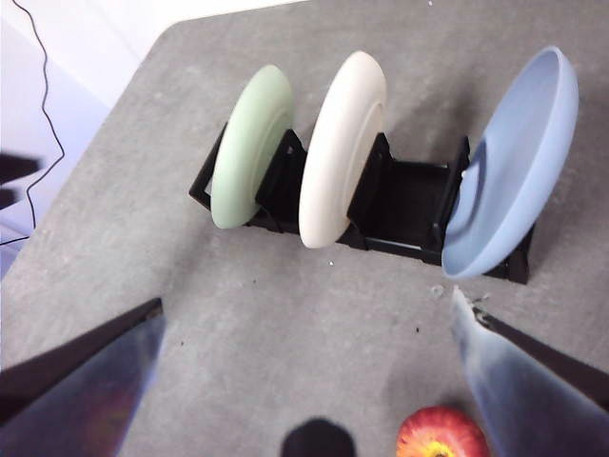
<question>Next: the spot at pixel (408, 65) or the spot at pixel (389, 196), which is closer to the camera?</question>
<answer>The spot at pixel (389, 196).</answer>
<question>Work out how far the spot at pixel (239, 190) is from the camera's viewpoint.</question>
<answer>45.8 centimeters.</answer>
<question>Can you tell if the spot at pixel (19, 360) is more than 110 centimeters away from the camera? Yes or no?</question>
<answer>No.</answer>
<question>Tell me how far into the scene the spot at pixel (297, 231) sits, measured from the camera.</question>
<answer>54.2 centimeters.</answer>
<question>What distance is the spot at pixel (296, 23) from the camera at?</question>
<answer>77.8 centimeters.</answer>
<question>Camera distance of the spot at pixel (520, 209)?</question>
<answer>27.7 centimeters.</answer>
